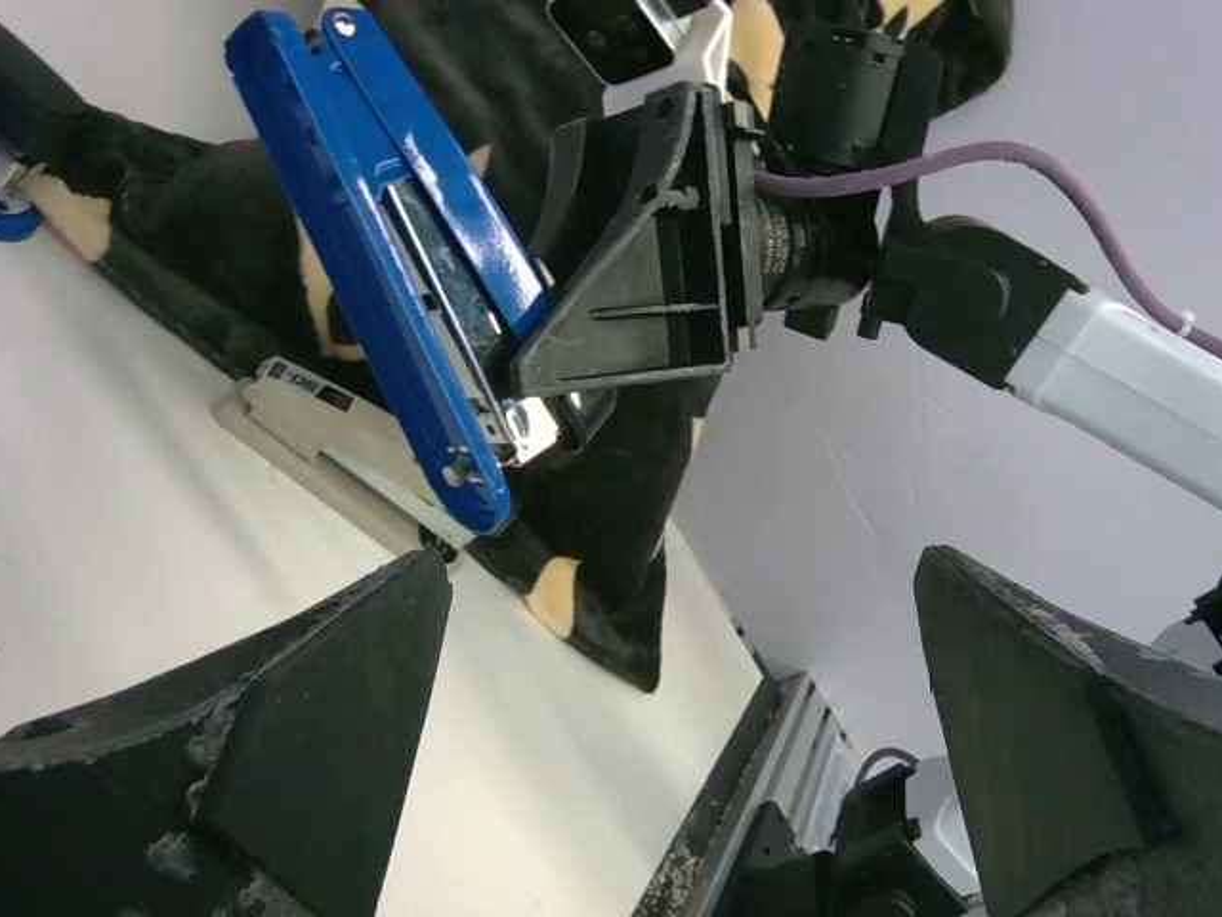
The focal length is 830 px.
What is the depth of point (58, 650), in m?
0.292
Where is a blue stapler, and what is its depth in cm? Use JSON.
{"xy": [426, 262], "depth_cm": 24.0}
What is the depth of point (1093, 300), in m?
0.347
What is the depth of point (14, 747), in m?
0.067
